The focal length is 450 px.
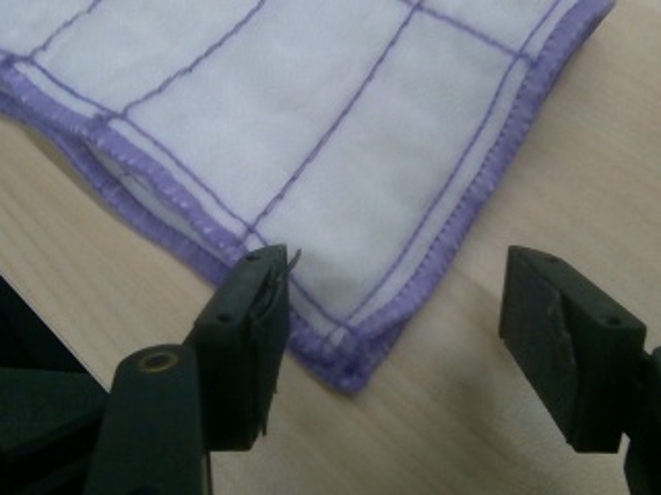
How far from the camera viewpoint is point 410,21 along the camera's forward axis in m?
0.140

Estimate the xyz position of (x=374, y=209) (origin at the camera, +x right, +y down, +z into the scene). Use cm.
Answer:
(1.3, -1.1, 12.6)

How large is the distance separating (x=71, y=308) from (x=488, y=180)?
0.394ft

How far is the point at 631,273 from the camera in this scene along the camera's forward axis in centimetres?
11.3

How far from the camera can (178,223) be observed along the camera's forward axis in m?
0.130

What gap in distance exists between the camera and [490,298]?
0.115 meters

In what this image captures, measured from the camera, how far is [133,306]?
0.409ft

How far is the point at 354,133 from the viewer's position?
13.4 centimetres

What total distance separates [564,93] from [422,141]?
0.150 ft

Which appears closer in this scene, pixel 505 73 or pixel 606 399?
pixel 606 399

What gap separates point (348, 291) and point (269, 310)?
4.5 centimetres

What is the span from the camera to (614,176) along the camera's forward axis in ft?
0.397

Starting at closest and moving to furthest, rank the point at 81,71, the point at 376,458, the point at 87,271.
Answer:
the point at 376,458
the point at 87,271
the point at 81,71

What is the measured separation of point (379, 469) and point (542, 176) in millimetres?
89

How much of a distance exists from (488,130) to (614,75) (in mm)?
45

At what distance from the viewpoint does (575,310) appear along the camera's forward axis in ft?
0.228

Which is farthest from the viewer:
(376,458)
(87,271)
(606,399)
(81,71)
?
(81,71)

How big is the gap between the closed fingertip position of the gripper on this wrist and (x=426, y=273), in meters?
0.012

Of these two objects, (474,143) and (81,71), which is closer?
(474,143)

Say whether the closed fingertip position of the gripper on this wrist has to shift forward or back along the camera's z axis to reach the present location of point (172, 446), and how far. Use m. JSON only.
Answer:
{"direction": "back", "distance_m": 0.061}

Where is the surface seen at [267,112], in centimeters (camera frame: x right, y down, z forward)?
(-1.9, -4.2, 14.0)

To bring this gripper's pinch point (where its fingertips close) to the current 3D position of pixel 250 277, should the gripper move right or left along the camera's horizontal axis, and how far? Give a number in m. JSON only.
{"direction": "left", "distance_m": 0.029}

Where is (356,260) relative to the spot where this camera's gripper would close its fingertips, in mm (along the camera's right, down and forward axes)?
(-8, -3, 11)

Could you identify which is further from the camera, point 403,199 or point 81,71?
point 81,71

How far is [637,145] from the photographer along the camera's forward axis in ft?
0.404

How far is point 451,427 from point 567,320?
49 millimetres

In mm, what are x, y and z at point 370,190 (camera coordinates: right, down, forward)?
(12, -16, 127)
